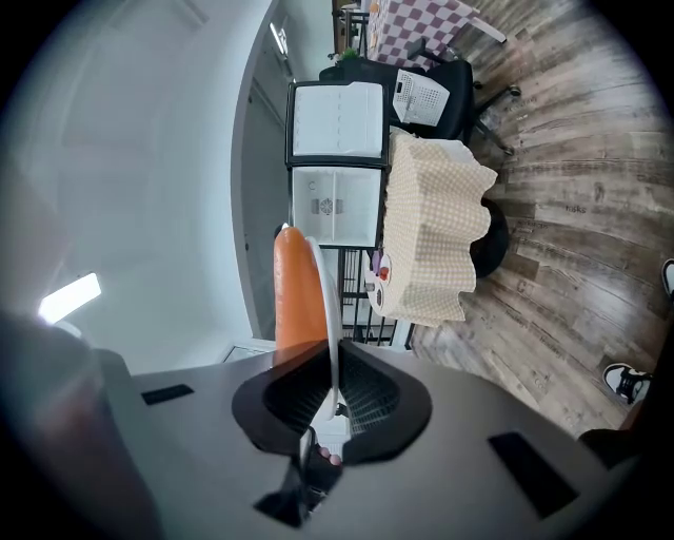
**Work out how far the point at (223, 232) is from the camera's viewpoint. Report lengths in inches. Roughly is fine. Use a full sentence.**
The point at (223, 232) sits 57 in from the camera.

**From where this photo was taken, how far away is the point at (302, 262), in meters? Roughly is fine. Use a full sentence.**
Along the camera's viewing axis, the point at (302, 262) is 0.11 m out.

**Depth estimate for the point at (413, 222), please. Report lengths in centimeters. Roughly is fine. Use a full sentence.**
The point at (413, 222) has a depth from the camera of 44 cm.

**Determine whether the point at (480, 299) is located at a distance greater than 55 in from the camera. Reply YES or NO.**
NO

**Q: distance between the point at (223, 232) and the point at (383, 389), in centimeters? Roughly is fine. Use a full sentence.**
Taking depth into account, the point at (223, 232) and the point at (383, 389) are 190 cm apart.

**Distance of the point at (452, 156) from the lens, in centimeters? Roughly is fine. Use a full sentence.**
The z-distance from the camera to the point at (452, 156) is 43 cm.

